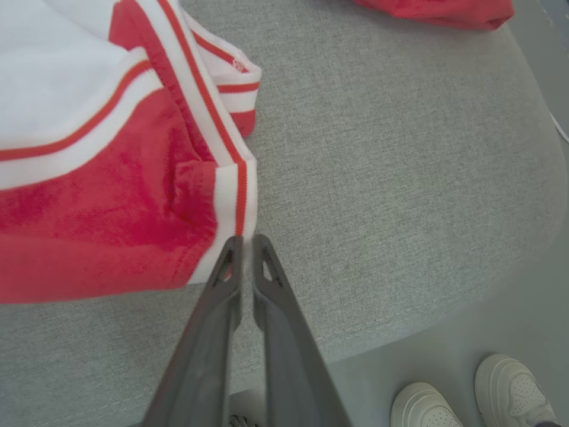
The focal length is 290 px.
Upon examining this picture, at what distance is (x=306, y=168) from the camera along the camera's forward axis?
0.523 feet

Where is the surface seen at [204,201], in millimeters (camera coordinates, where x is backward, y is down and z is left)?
(-123, -5, 34)

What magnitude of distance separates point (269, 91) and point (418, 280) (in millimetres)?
135

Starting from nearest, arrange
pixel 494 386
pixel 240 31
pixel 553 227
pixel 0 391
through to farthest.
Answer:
pixel 0 391 → pixel 240 31 → pixel 553 227 → pixel 494 386

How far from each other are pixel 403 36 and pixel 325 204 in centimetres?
12.0

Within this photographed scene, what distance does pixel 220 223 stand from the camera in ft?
0.41

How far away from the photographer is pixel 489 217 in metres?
0.19

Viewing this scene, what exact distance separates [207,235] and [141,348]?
0.07m

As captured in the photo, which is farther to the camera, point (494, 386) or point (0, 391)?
point (494, 386)

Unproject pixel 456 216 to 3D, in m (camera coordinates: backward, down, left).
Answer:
(-0.179, 0.002, -0.101)

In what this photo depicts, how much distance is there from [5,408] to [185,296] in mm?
99

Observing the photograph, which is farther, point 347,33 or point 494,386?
point 494,386

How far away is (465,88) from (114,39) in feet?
0.67

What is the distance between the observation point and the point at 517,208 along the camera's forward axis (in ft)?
0.65

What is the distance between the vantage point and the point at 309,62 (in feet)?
0.56

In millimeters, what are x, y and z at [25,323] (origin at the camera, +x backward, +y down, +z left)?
(-117, 50, 119)

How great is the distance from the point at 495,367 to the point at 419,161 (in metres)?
0.54

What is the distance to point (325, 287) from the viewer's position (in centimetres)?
15.4

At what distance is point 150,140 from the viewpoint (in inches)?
4.91

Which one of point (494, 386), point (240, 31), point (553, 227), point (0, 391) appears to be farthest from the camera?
point (494, 386)

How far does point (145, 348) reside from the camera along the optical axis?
0.13 metres

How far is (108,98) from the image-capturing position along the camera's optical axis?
12.5 centimetres

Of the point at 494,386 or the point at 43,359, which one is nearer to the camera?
the point at 43,359
